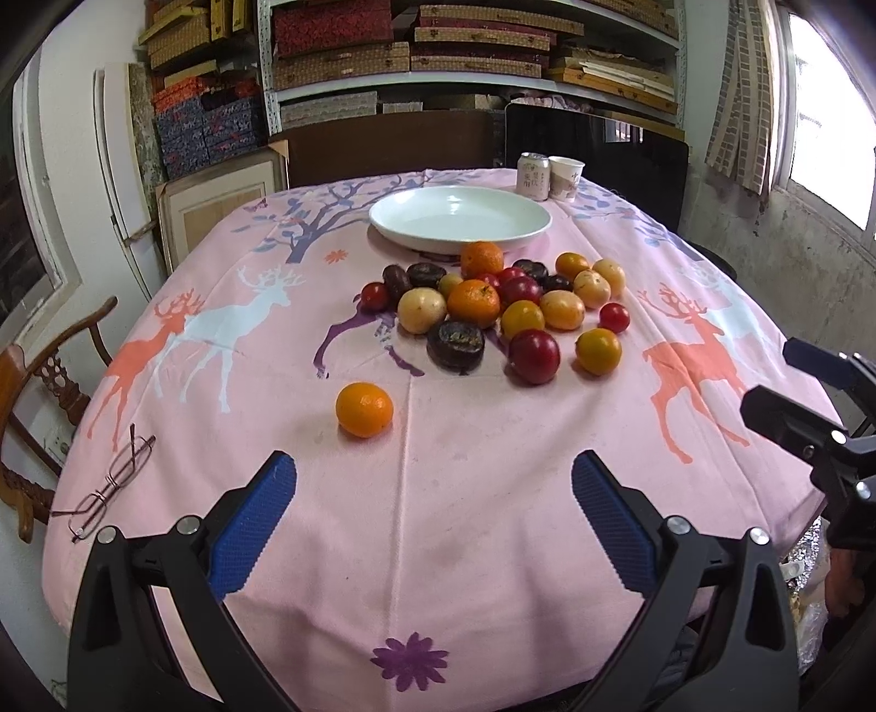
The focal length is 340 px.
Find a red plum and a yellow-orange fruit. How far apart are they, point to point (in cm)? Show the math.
Red plum: at (534, 356), depth ≈ 23.0 cm
Yellow-orange fruit: at (598, 350), depth ≈ 23.7 cm
Difference across the image ≈ 5.6 cm
Depth difference = 23.7 - 23.0 = 0.7 cm
Total distance = √(difference across the image² + depth difference²) = √(5.6² + 0.7²) = 5.6 cm
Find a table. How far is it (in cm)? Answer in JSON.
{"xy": [466, 547], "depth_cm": 15.8}
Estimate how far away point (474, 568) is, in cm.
14.9
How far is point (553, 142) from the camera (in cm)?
106.5
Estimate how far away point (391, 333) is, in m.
0.294
